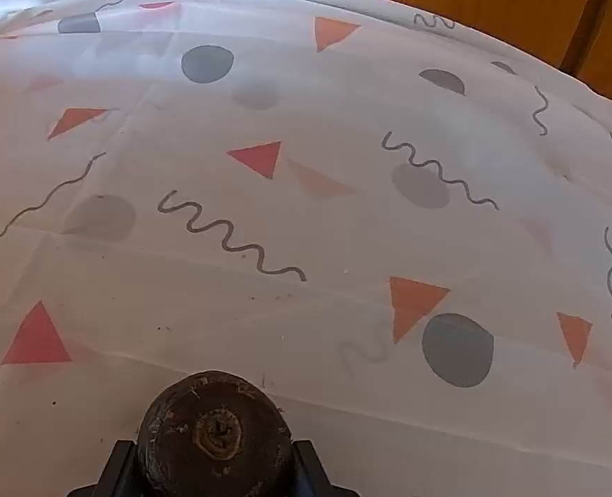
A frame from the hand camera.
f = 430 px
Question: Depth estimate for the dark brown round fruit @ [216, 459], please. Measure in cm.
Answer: Estimated at 9.4 centimeters.

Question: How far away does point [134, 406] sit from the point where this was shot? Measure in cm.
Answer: Around 11.7 centimeters.

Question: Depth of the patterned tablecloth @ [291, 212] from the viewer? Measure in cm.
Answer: Maybe 18.0 centimeters.

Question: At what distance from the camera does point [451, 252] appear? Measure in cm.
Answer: The depth is 18.2 centimeters.

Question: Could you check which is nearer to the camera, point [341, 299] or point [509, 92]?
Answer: Point [341, 299] is closer to the camera.

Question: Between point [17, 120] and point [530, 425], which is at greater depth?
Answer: point [17, 120]

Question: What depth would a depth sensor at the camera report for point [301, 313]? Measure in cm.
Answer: It's 14.9 centimeters away.

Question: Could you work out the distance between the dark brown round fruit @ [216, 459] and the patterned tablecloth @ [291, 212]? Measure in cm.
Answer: I get 11.0 centimeters.

